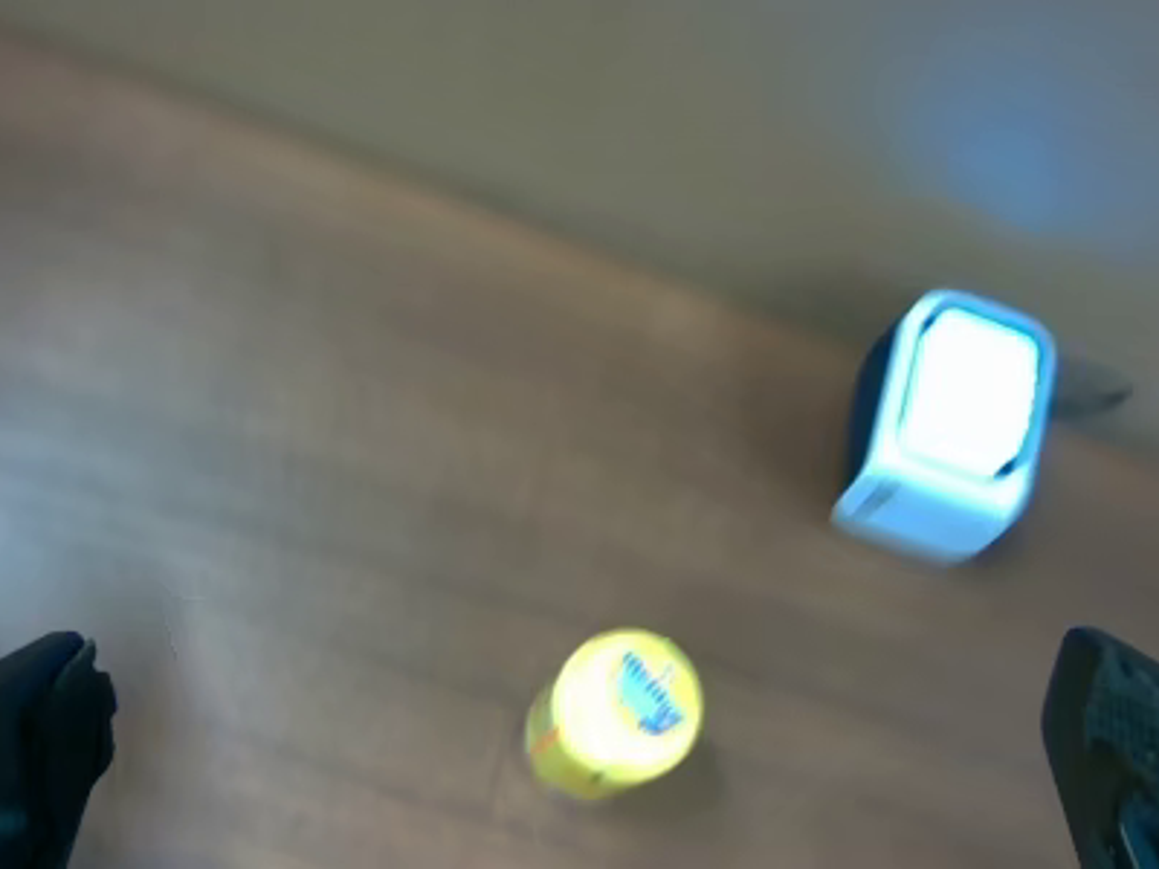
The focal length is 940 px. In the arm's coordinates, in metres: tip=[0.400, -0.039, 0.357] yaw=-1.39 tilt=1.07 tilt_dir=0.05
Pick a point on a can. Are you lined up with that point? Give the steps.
Can: pixel (612, 722)
Where the gripper would land if lowered vertically: below the image
Error right in the image ~ 0.080 m
Error up in the image ~ 0.056 m
Image right, in the arm's axes = (cos(yaw), sin(yaw)) = (cos(-1.39), sin(-1.39)) = (0.180, -0.984)
Image up, in the arm's axes = (-sin(yaw), cos(yaw)) = (0.984, 0.180)
Move = error right * image right + error up * image up = 0.080 * (0.180, -0.984) + 0.056 * (0.984, 0.180) = (0.070, -0.069) m
Goal = tip + move = (0.400, -0.039) + (0.070, -0.069) = (0.470, -0.108) m
Length of the move = sqrt(0.070**2 + (-0.069)**2) = 0.098 m
Lined up (within 0.02 m)? 0.098 >= 0.02, so no
